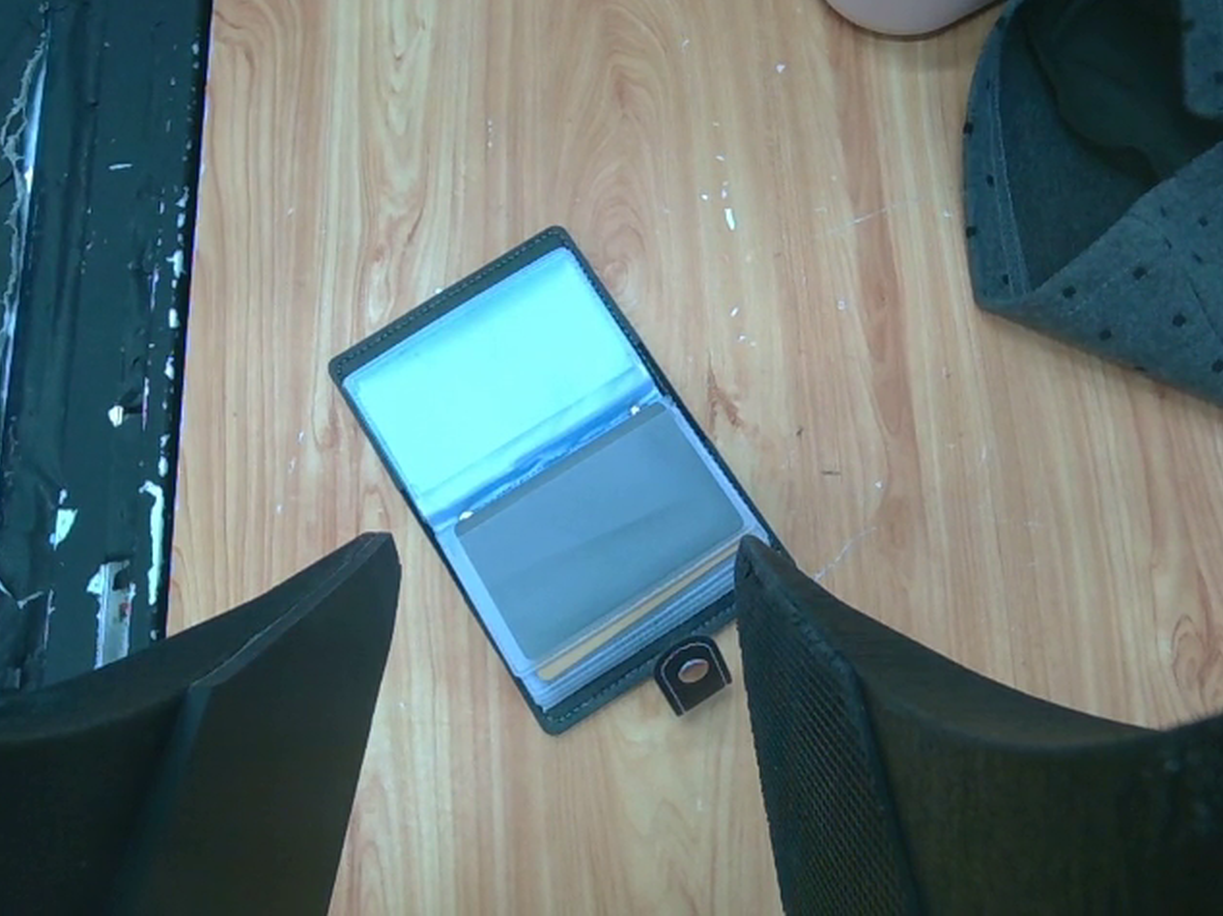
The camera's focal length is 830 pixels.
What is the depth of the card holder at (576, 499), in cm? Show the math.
Physical span ≈ 15.5 cm
Edges: (444, 290), (669, 650)
Span in pixels = √((669 − 444)² + (650 − 290)²) = 425 px
Distance = focal length × physical span ÷ span in pixels = 830 × 15.5 ÷ 425 = 30.3 cm
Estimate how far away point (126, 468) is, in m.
0.307
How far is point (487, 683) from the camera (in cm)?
28.7
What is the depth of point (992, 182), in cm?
31.7
